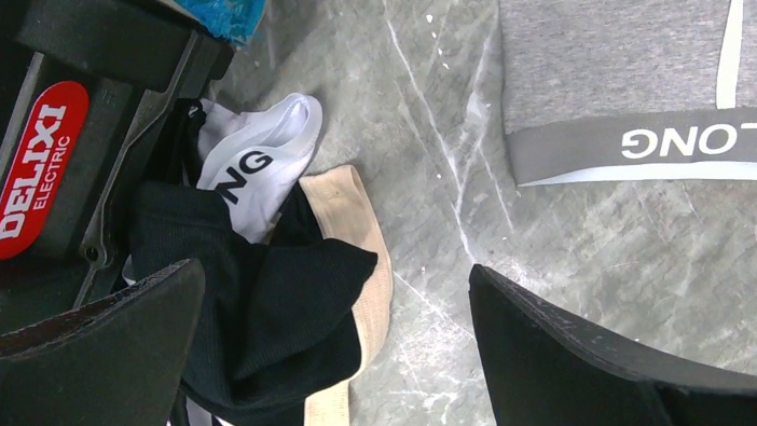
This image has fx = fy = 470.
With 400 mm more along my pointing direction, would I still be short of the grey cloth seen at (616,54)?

No.

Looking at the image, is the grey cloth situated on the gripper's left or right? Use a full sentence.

Compared with the jaws, the grey cloth is off to the right.

